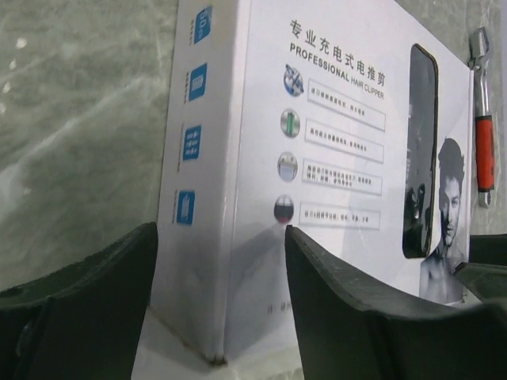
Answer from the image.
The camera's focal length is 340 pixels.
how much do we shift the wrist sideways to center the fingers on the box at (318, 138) Right 4.7 cm.
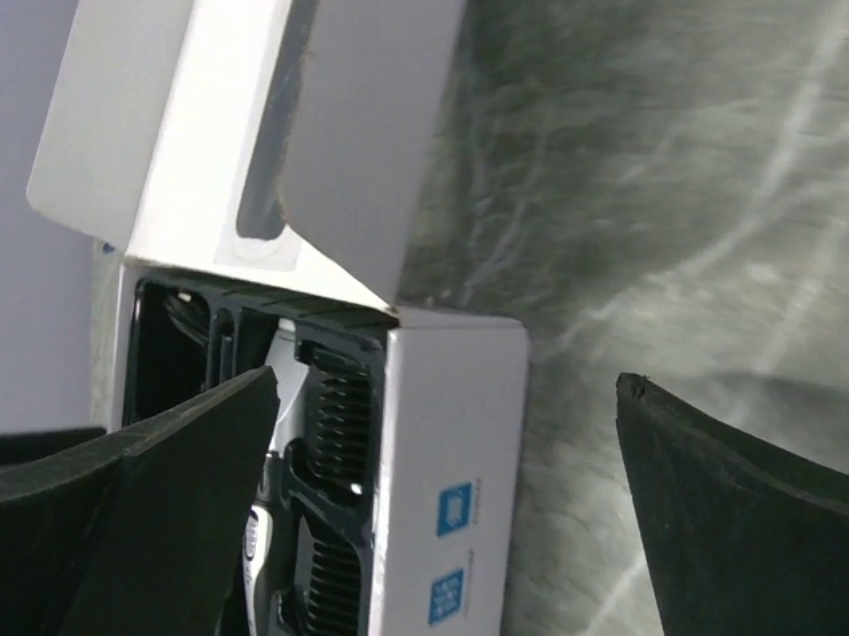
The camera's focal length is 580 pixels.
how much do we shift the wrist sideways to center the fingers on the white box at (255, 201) Left 8.2 cm.
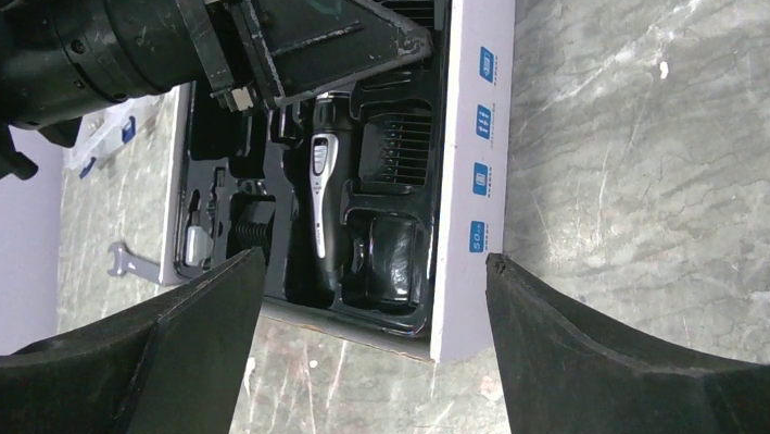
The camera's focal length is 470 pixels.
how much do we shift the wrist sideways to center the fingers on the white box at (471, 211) Right 4.6 cm.
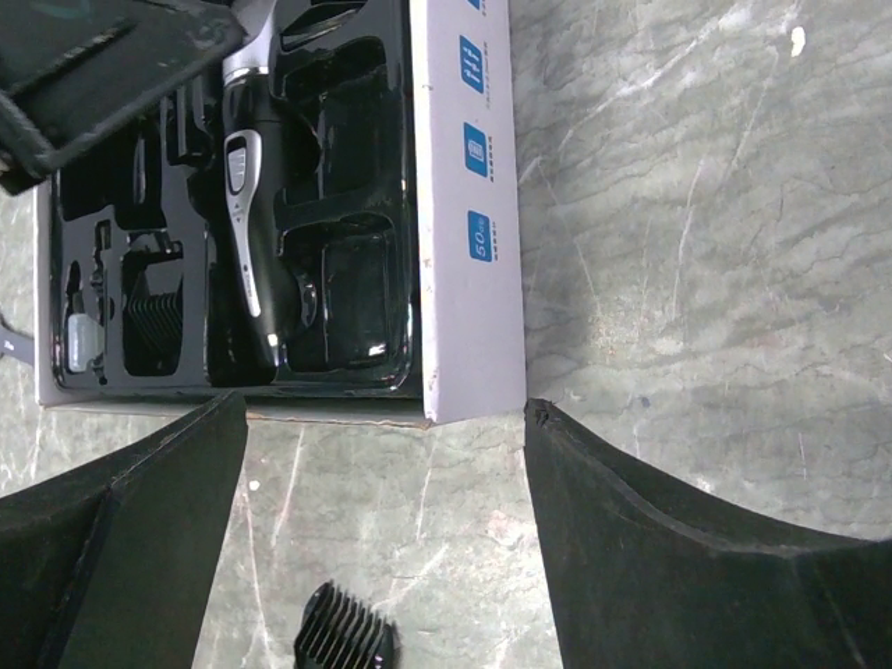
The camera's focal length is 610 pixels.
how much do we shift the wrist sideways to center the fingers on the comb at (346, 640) Left 2.0 cm.
